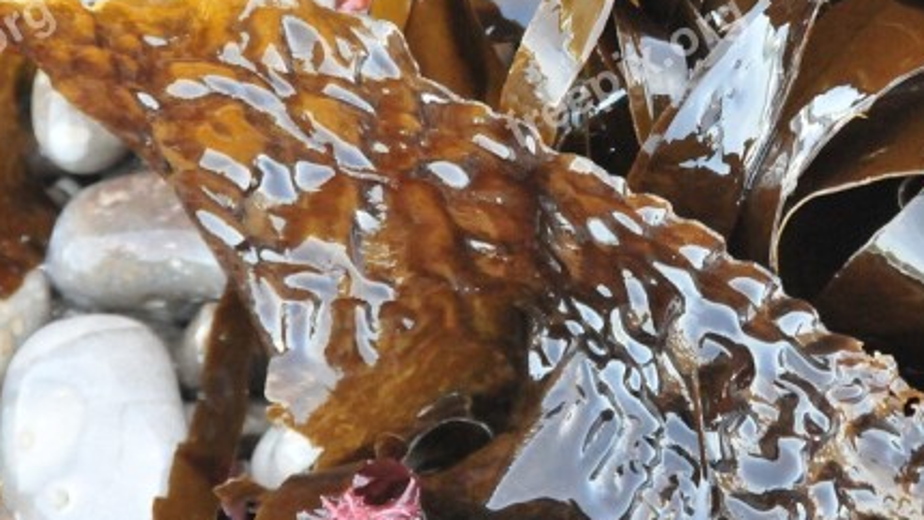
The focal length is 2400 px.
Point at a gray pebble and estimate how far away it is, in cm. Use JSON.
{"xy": [132, 250], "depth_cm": 53.9}
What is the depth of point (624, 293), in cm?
47.5
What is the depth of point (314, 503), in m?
0.49
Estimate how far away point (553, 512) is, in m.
0.48
